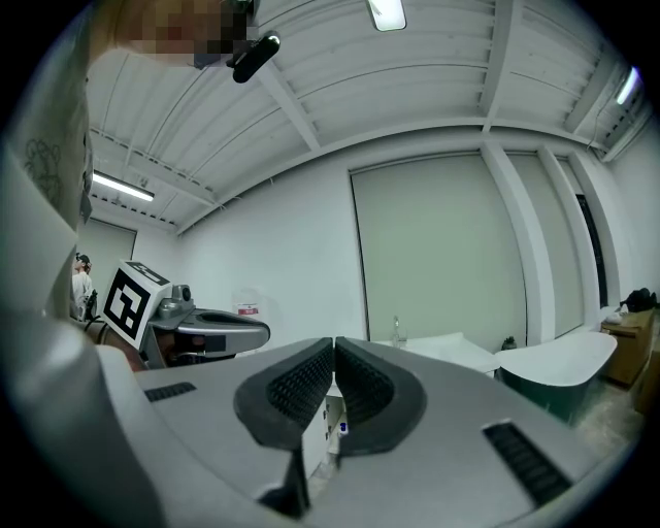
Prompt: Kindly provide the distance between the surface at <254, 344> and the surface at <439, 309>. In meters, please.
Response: Somewhere around 1.405 meters.

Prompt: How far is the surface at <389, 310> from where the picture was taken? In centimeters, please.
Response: Close to 126.2 centimeters.

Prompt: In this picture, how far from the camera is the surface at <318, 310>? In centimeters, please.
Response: Maybe 134.2 centimeters.

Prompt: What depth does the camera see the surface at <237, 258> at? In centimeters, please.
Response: 181.2 centimeters from the camera.

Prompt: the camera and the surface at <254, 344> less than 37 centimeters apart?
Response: Yep.

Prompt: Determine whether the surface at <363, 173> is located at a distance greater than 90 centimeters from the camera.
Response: Yep.

